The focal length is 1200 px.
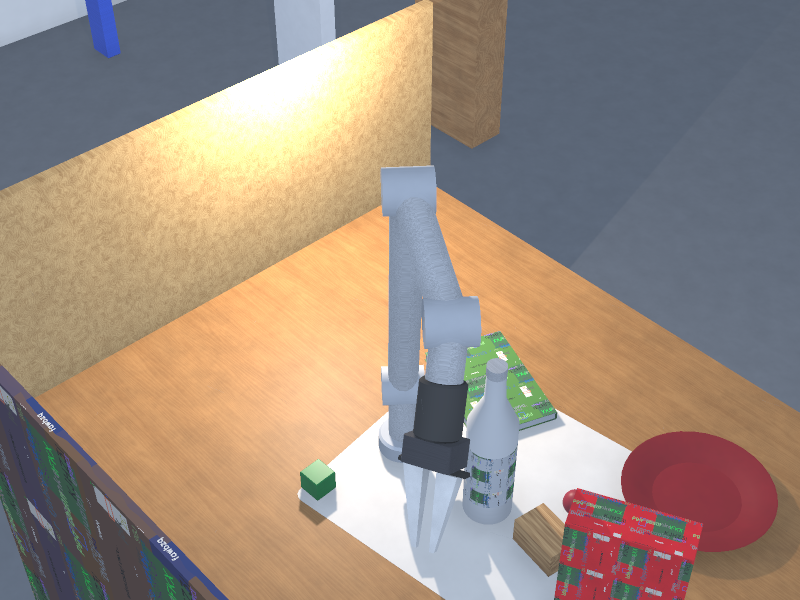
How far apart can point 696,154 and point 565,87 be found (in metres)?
0.568

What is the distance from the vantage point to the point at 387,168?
57.48 inches

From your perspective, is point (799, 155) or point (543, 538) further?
point (799, 155)

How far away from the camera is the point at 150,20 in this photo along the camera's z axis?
15.145 ft

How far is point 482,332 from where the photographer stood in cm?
213.8

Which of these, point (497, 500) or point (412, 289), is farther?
point (497, 500)

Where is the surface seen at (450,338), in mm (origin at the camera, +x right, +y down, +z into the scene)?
(59, 45, 1391)

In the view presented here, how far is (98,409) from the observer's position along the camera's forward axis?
6.559 feet

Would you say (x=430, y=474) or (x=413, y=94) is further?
(x=413, y=94)

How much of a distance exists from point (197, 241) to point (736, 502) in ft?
3.283

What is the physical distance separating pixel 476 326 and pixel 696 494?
65.6cm

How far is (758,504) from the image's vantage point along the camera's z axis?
1831 mm

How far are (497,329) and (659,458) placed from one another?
39.2cm

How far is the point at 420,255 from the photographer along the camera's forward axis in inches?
56.03

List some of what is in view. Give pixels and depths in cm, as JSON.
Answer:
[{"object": "cube", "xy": [318, 479], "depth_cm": 183.6}, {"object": "block", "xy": [540, 537], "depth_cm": 174.4}]

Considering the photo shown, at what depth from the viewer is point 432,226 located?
1.436m

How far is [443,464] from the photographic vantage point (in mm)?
1408

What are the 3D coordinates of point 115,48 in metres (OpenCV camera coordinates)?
(-1.044, -0.922, 4.398)
